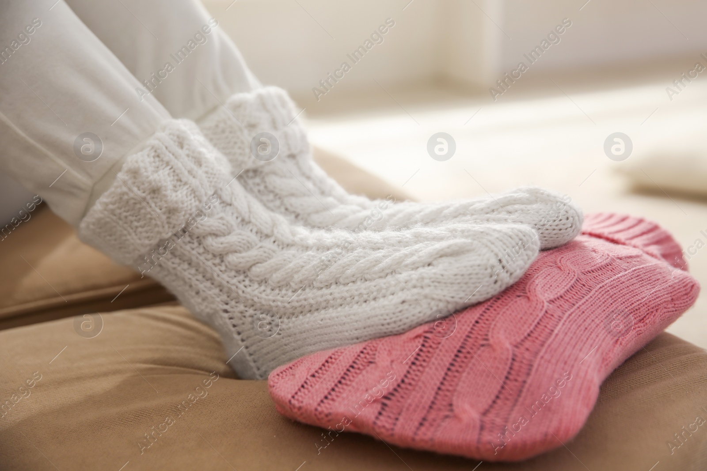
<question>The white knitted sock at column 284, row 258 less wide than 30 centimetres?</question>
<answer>yes</answer>
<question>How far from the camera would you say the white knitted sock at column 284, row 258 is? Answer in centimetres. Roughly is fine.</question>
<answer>approx. 54 centimetres</answer>
